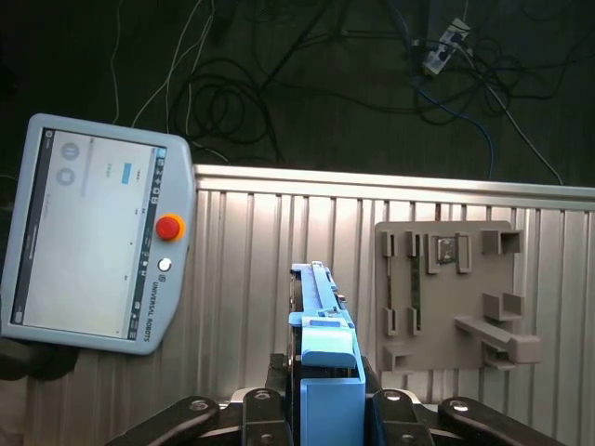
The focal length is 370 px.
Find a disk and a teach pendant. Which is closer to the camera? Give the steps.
Disk: at (321, 306), depth ≈ 14.3 cm
Teach pendant: at (93, 246), depth ≈ 48.5 cm
Compare the depths: 14.3 < 48.5
Answer: disk
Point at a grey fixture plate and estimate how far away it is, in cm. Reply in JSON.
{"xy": [452, 288], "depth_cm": 53.7}
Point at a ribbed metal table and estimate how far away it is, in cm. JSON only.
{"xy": [251, 232], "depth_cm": 52.7}
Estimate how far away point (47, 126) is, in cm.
48.0
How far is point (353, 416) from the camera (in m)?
0.113
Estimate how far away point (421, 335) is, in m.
0.533
